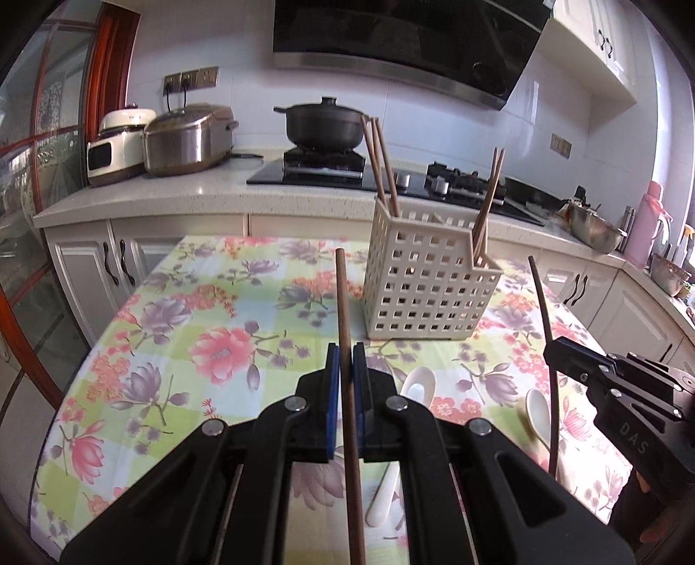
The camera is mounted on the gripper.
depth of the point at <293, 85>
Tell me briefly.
0.794 m, roughly.
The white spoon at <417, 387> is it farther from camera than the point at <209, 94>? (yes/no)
no
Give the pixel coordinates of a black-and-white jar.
There isn't a black-and-white jar in this view.
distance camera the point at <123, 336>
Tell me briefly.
Depth: 0.247 m.
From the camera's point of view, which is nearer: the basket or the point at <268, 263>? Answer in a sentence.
The nearer one is the basket.
